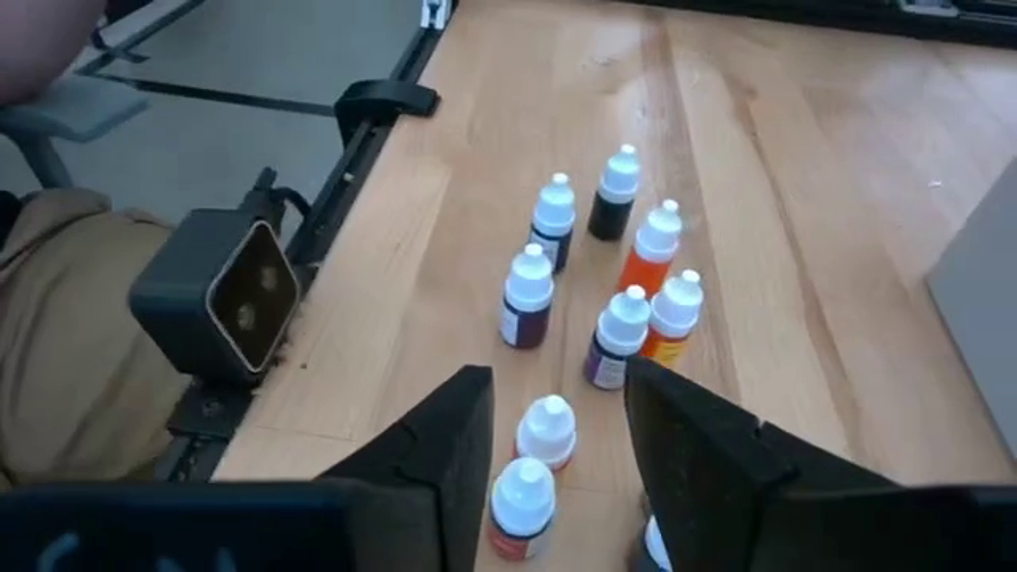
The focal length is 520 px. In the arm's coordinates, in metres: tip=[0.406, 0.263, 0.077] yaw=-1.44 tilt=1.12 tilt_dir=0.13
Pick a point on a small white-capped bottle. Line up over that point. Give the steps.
Small white-capped bottle: at (545, 431)
Spot straight below the gripper: (547, 458)
Offset right in the image ≈ 0.000 m
Offset up in the image ≈ 0.008 m
Image right, in the arm's axes = (cos(yaw), sin(yaw)) = (cos(-1.44), sin(-1.44)) = (0.130, -0.991)
Image up, in the arm's axes = (-sin(yaw), cos(yaw)) = (0.991, 0.130)
Move = offset right × image right + offset up × image up = 0.000 × (0.130, -0.991) + 0.008 × (0.991, 0.130) = (0.008, 0.001) m
New position = tip + move = (0.406, 0.263) + (0.008, 0.001) = (0.414, 0.264) m
Length of the move = √(0.008² + 0.001²) = 0.008 m
Lined up before moving (within 0.02 m)? 0.008 < 0.02, so yes
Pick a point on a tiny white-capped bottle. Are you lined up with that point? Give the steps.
Tiny white-capped bottle: at (525, 483)
Spot straight below the gripper: (547, 458)
Offset right in the image ≈ -0.006 m
Offset up in the image ≈ -0.007 m
Image right, in the arm's axes = (cos(yaw), sin(yaw)) = (cos(-1.44), sin(-1.44)) = (0.130, -0.991)
Image up, in the arm's axes = (-sin(yaw), cos(yaw)) = (0.991, 0.130)
Move = offset right × image right + offset up × image up = -0.006 × (0.130, -0.991) + (-0.007) × (0.991, 0.130) = (-0.008, 0.005) m
New position = tip + move = (0.406, 0.263) + (-0.008, 0.005) = (0.398, 0.268) m
Length of the move = √((-0.008)² + 0.005²) = 0.009 m
Lined up (within 0.02 m)? 0.009 < 0.02, so yes
